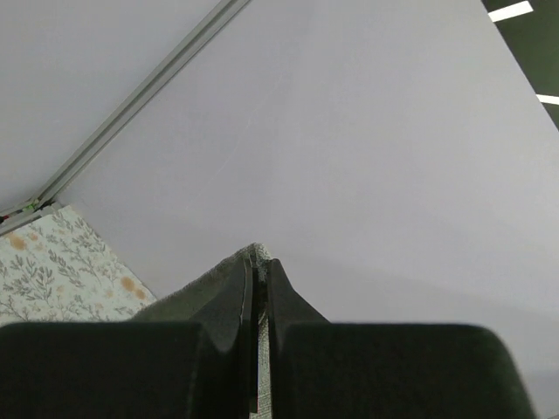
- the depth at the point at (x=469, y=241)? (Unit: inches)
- 30.2 inches
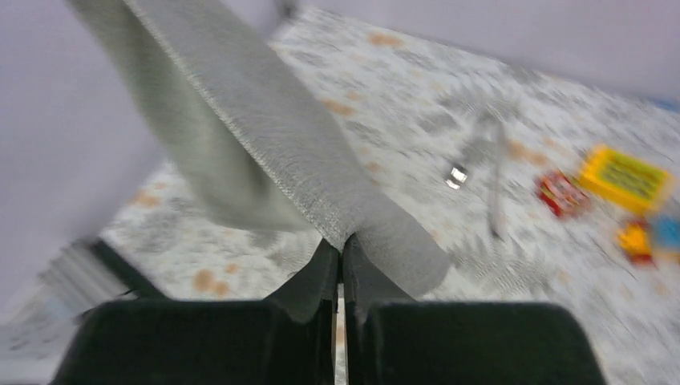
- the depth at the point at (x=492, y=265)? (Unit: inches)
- 20.1 inches
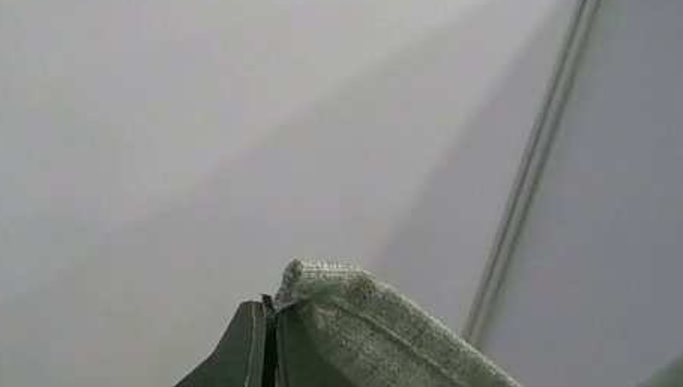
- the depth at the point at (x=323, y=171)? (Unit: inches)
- 35.7 inches
